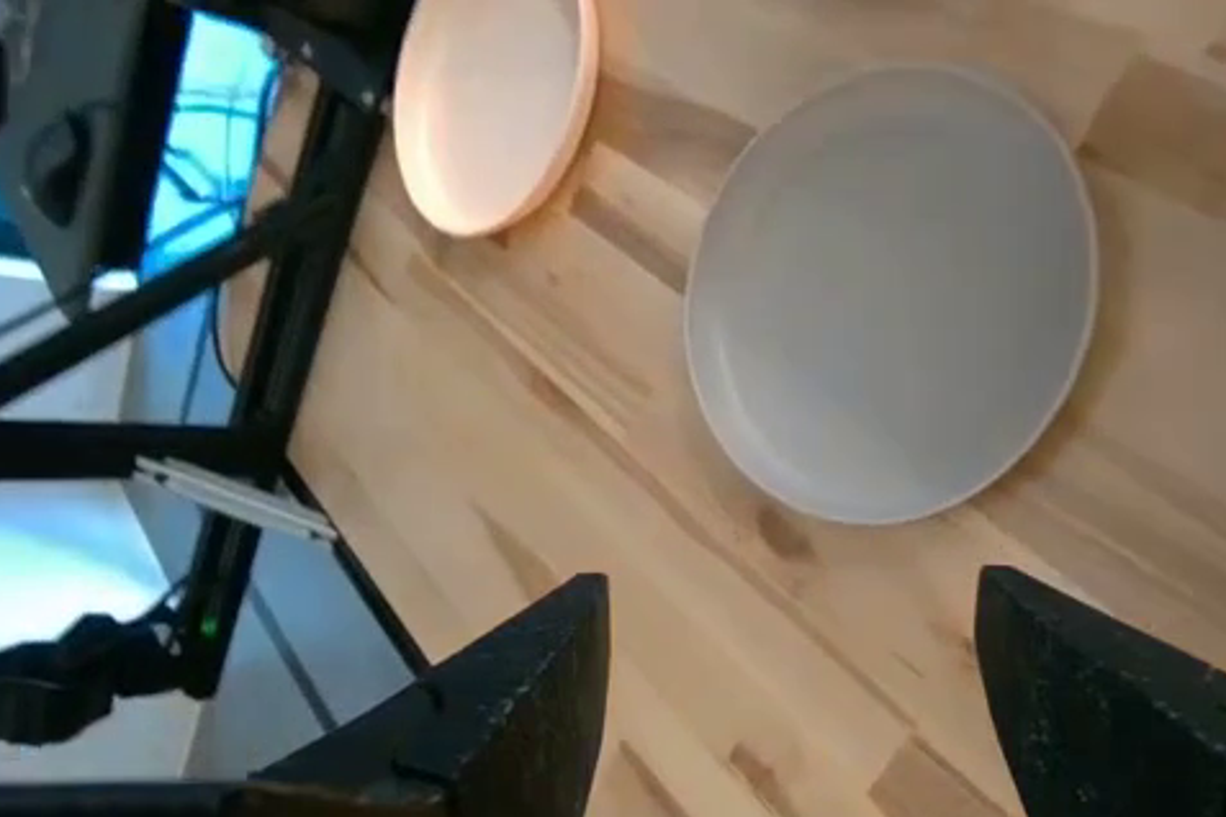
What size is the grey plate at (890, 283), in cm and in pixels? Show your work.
Physical size: about 19.1 cm
Edge pixels: (891, 68), (891, 522)
Apparent size = 522 - 68 = 454 px
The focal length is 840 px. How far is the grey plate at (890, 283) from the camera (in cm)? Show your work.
Distance from the camera = focal length * physical size / apparent size = 840 * 19.1 / 454 = 35.3 cm
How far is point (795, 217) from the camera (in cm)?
38.6
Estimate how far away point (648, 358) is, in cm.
44.7
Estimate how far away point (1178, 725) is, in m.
0.066
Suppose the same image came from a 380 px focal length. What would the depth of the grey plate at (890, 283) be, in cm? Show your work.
Distance from the camera = focal length * physical size / apparent size = 380 * 19.1 / 454 = 16.0 cm
